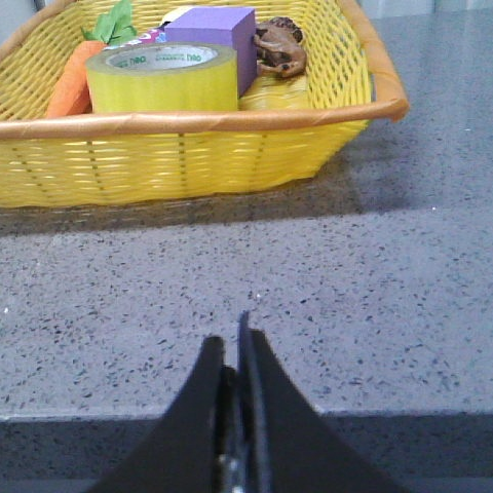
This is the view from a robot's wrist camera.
the purple box @ (x=214, y=33) approach-axis distance ahead of gripper: 34.2 cm.
camera depth of the yellow basket @ (x=157, y=154): 26.9 cm.
end-effector offset to the toy carrot @ (x=73, y=74): Left by 13.6 cm, up by 4.7 cm and forward by 35.7 cm.
L/R of the purple box @ (x=214, y=33) w.r.t. gripper: Left.
shift to point the gripper at the yellow basket @ (x=157, y=154): Left by 4.1 cm and up by 1.6 cm.
